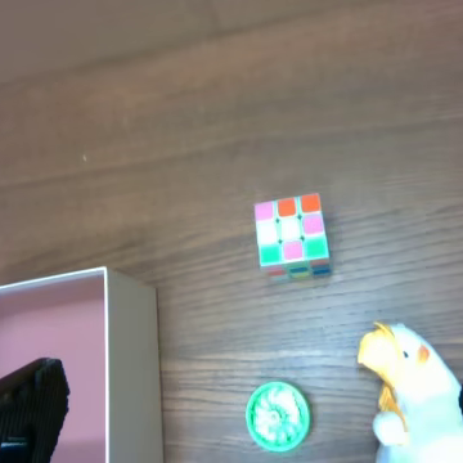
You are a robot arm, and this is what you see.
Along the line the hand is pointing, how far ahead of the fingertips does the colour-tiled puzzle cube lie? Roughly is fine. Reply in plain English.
The gripper's remaining advance to be level with the colour-tiled puzzle cube is 23 cm.
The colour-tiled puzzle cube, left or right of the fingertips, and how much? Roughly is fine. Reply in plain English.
Relative to the jaws, the side-to-side position of the colour-tiled puzzle cube is 3 cm to the right.
